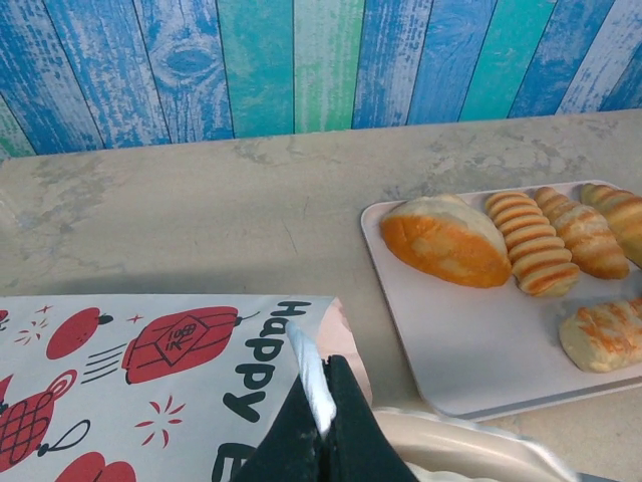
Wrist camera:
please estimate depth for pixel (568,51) 24.2 inches
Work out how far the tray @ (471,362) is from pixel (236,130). 18.1 inches
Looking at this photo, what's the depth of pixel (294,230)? 18.9 inches
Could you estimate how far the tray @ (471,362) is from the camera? 14.9 inches
